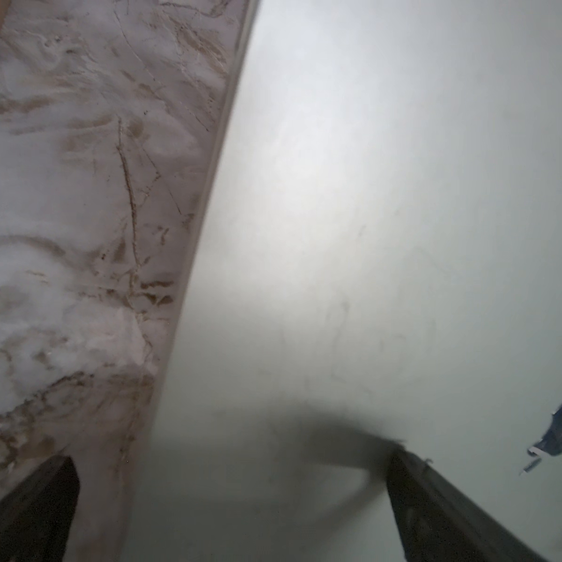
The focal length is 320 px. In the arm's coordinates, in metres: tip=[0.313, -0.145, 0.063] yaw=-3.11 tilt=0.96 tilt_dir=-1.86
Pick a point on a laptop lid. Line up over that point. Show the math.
Laptop lid: pixel (424, 243)
Where the gripper would land: (236, 472)
Offset right in the picture ≈ 0.026 m
Offset up in the picture ≈ 0.049 m
Picture right, in the arm's axes = (cos(yaw), sin(yaw)) = (cos(-3.11), sin(-3.11)) = (-1.000, -0.032)
Picture up, in the arm's axes = (-sin(yaw), cos(yaw)) = (0.032, -1.000)
Move = offset right × picture right + offset up × picture up = 0.026 × (-1.000, -0.032) + 0.049 × (0.032, -1.000) = (-0.024, -0.050) m
Target = tip + move = (0.313, -0.145) + (-0.024, -0.050) = (0.289, -0.195) m
Distance to move = √((-0.024)² + (-0.050)²) = 0.055 m
Lined up to begin with (within 0.02 m)? 0.055 ≥ 0.02, so no
